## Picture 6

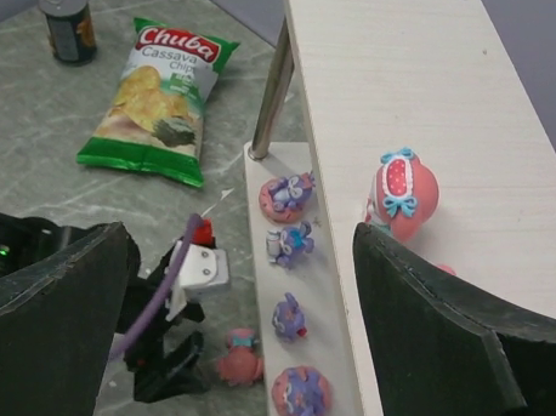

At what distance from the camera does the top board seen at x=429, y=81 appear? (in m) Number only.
0.399
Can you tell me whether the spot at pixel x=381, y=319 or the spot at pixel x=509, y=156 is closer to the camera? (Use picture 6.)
spot at pixel x=381, y=319
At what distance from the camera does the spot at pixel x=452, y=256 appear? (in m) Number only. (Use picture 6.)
0.324
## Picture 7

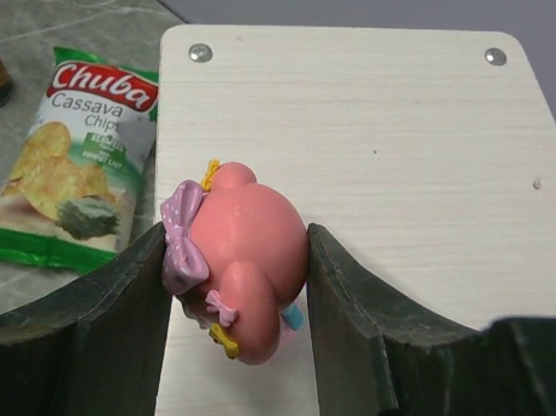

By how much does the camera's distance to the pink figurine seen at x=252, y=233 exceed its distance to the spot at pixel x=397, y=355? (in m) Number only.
0.074
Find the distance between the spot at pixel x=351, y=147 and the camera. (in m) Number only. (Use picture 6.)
0.351
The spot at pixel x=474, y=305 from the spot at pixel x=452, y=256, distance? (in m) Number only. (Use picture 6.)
0.252
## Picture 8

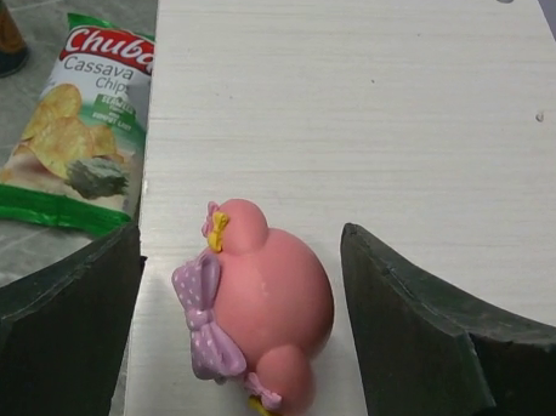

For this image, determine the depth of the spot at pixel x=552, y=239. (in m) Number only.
0.195
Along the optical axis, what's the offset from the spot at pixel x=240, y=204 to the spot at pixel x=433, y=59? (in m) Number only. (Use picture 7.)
0.121
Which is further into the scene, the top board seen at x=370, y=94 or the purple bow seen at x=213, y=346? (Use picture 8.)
top board
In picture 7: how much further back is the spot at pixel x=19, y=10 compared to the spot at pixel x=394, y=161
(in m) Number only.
0.448
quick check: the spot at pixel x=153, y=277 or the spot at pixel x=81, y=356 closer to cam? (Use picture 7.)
spot at pixel x=81, y=356
